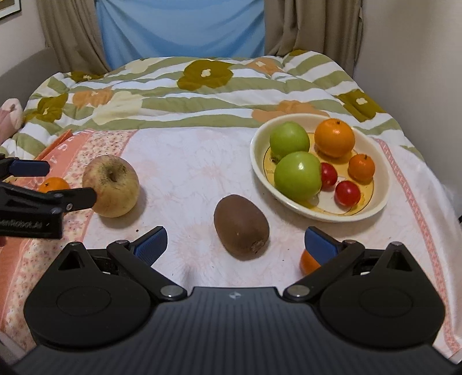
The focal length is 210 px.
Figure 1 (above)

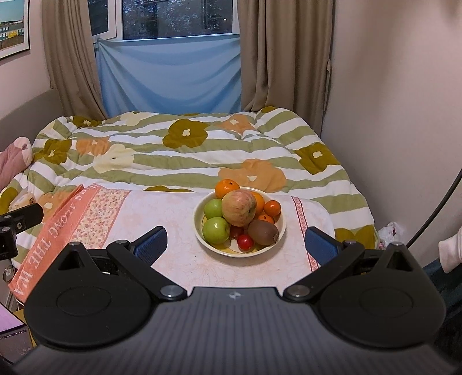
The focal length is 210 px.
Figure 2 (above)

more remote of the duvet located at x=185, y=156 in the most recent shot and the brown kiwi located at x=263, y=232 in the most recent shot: the duvet
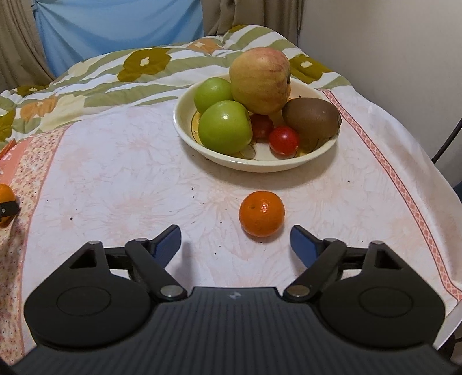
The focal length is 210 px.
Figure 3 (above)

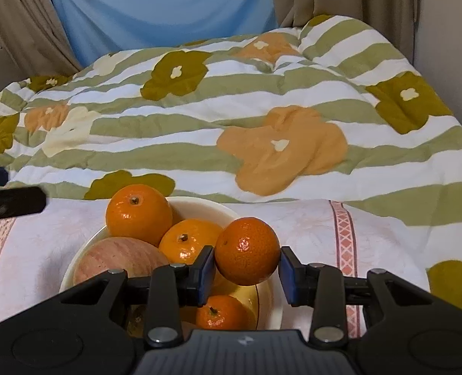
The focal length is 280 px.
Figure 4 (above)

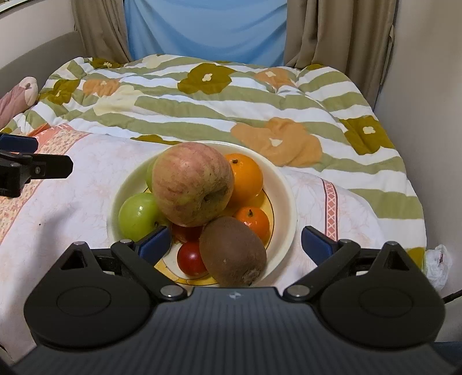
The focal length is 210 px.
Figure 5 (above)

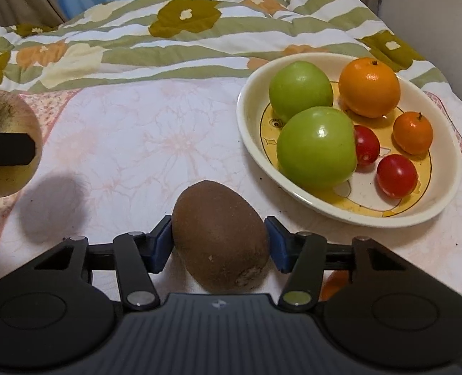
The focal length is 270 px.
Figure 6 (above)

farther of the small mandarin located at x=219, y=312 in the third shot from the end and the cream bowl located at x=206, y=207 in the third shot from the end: the cream bowl
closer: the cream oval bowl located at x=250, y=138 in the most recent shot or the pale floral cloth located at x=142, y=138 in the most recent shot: the cream oval bowl
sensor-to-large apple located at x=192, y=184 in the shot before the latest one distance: 151 millimeters
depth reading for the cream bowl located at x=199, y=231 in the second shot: 436 millimeters
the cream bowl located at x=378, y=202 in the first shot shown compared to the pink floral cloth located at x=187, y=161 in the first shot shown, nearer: the cream bowl
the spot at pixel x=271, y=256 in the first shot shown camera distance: 207 millimeters
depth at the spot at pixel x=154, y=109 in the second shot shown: 1587 millimeters
